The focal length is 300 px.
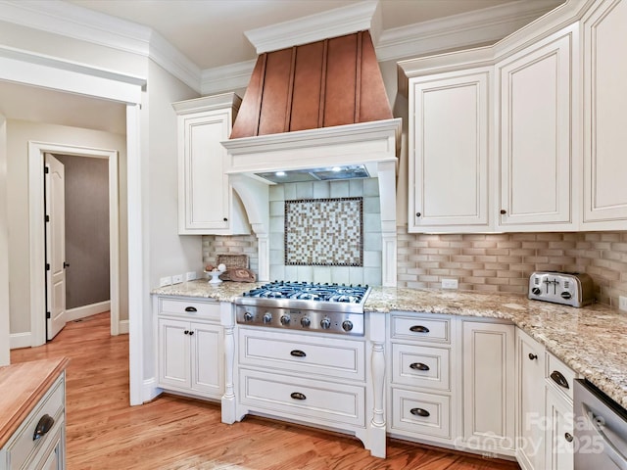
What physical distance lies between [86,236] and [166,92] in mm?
3761

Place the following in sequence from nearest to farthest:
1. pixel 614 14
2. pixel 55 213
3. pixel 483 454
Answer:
pixel 614 14 → pixel 483 454 → pixel 55 213

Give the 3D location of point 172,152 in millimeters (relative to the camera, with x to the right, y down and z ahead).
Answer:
(-1292, -761, 2725)

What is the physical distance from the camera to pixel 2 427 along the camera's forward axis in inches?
29.0

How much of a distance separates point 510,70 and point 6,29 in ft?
11.0

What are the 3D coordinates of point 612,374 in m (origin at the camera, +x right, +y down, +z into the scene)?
(0.97, 0.45, 0.96)

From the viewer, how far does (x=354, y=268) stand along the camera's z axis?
8.48 ft

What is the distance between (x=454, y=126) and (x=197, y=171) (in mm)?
2142

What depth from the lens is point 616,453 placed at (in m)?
0.88

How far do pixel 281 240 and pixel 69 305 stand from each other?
4150mm

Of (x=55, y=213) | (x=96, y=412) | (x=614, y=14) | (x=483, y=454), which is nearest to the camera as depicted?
(x=614, y=14)

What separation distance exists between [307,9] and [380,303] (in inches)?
85.9

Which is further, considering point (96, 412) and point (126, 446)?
point (96, 412)

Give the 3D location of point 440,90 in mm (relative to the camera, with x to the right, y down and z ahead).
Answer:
(877, -999, 2049)

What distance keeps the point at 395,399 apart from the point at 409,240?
46.2 inches

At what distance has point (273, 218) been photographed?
2836mm

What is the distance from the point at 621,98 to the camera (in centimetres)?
130

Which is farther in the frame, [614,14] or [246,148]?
[246,148]

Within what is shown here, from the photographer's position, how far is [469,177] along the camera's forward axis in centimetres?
200

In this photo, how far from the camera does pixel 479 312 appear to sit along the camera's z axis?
1708mm

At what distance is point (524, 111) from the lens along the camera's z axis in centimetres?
180

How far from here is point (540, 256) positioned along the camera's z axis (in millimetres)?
2127
